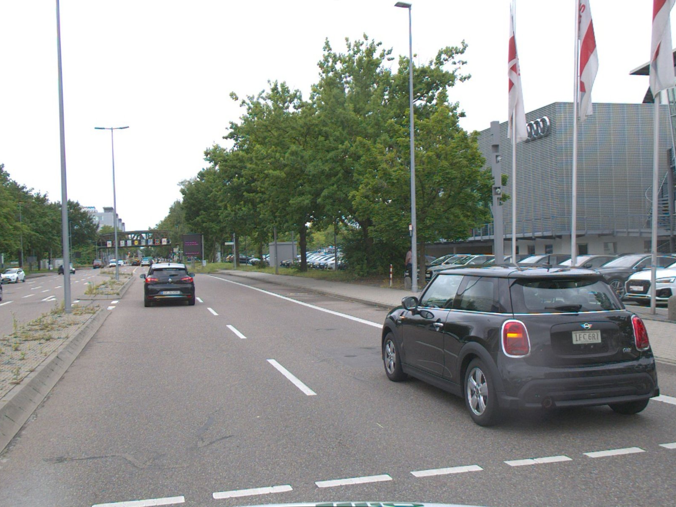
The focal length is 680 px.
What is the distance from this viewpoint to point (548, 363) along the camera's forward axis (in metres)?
5.48

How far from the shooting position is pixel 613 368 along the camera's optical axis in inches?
218

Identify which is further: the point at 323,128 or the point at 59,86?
the point at 323,128

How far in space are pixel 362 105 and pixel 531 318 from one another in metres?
30.4

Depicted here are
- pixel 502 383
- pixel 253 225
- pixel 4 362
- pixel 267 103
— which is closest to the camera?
pixel 502 383

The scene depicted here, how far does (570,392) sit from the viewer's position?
5486mm

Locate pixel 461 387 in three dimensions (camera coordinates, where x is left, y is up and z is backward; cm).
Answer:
(-124, -129, -688)

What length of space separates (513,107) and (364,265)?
57.2 ft

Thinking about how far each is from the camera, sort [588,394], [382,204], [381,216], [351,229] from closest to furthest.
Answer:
1. [588,394]
2. [381,216]
3. [382,204]
4. [351,229]

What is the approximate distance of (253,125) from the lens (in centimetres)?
3657

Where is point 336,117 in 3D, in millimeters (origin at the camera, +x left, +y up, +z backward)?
(107, 7068, -37033)

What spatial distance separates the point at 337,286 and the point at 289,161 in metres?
6.28

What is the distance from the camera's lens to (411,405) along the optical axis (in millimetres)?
7264

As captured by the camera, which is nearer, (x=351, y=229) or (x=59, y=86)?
(x=59, y=86)

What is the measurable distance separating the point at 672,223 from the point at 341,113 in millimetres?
22904

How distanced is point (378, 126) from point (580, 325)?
2829 cm

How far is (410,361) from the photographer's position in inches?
323

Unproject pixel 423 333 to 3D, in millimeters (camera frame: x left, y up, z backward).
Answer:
(-970, -857, -7703)

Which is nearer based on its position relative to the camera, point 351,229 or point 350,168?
point 350,168

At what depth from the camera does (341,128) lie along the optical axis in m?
35.7

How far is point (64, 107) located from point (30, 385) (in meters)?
12.9

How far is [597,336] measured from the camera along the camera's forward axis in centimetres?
547

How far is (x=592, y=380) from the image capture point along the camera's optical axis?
5482mm
